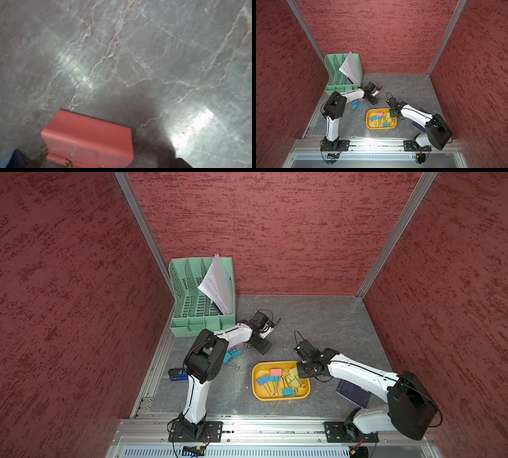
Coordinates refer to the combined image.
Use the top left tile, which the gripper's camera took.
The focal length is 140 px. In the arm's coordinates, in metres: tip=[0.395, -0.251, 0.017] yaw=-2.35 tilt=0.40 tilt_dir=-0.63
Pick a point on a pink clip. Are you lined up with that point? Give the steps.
Pink clip: pixel (87, 139)
Going straight down, the gripper lands at: (105, 165)
Offset right in the image: about -0.009 m
Offset up in the image: about 0.023 m
Image right, in the arm's axes = (cos(yaw), sin(yaw)) = (cos(-2.35), sin(-2.35)) = (-0.703, -0.711)
Image up, in the arm's axes = (-sin(yaw), cos(yaw)) = (0.711, -0.703)
Move = offset right * image right + offset up * image up = -0.009 * (-0.703, -0.711) + 0.023 * (0.711, -0.703) = (0.023, -0.010) m
Goal = tip + move = (0.395, -0.251) + (0.023, -0.010) = (0.418, -0.261) m
Distance to move = sqrt(0.023^2 + (-0.010)^2) = 0.025 m
Lined up (within 0.02 m)? 0.025 >= 0.02, so no
